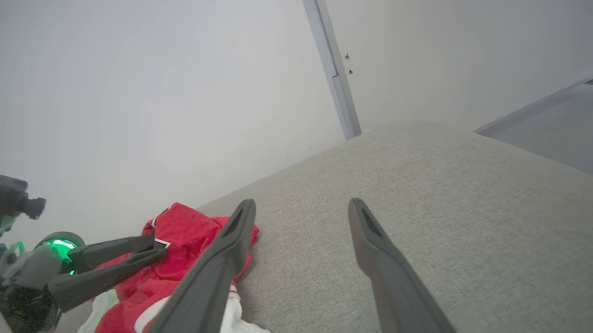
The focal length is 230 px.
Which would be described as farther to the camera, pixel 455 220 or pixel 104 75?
pixel 104 75

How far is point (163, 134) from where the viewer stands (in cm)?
52.4

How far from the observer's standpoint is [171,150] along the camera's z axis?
54.1cm

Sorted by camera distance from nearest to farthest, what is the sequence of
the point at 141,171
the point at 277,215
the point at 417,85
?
the point at 277,215 < the point at 141,171 < the point at 417,85

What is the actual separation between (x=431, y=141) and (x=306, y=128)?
31.6 centimetres

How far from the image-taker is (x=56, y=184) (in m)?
0.509

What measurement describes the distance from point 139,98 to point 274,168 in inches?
13.50

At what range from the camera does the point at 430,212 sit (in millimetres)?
231

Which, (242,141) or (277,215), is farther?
(242,141)

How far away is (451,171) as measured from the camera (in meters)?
0.269

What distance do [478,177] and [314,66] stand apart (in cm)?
42.1

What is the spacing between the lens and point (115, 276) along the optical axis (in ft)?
0.600

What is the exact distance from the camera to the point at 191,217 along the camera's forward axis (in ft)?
0.796

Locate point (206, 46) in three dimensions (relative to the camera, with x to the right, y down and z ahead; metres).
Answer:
(-0.187, -0.256, 0.481)

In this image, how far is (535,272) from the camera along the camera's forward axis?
0.520 ft

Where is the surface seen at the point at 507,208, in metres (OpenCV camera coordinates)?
(0.197, 0.039, 0.204)

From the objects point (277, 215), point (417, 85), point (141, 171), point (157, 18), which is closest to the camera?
point (277, 215)

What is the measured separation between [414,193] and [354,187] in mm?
73

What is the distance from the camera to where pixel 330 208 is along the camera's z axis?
0.284 meters

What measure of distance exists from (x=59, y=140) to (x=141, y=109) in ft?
0.620

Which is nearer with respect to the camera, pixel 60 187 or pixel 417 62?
pixel 60 187

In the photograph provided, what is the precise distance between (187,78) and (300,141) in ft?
0.987

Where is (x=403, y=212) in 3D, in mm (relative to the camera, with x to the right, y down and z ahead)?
(116, 49, 242)
